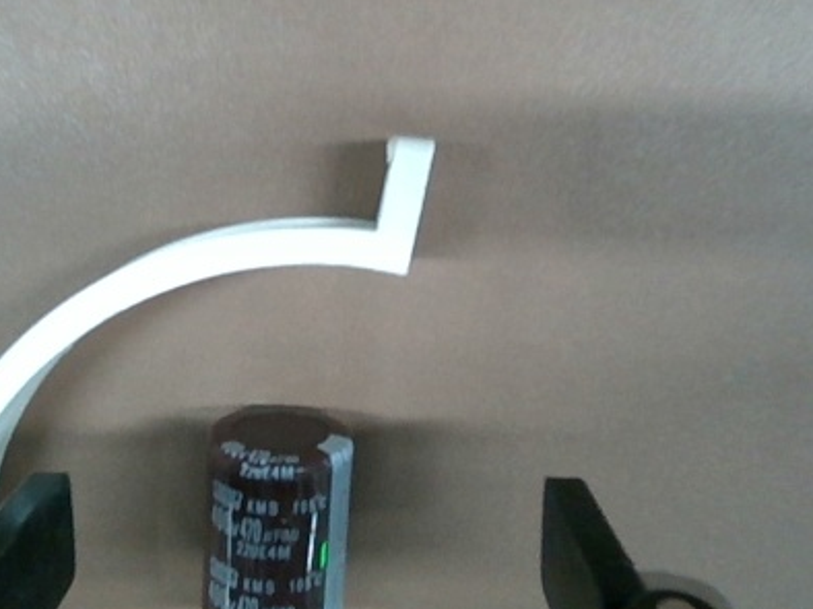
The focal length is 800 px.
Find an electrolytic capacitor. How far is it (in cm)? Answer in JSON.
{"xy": [275, 546], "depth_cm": 15.3}
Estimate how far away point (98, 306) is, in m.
0.149
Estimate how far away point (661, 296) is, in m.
0.176
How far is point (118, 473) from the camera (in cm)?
18.1
